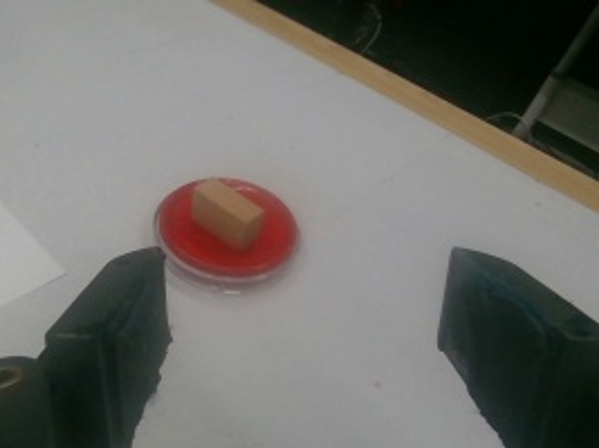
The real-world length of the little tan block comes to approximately 1.5 inches.
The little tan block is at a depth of 9.4 inches.
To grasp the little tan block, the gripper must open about 0.9 inches.
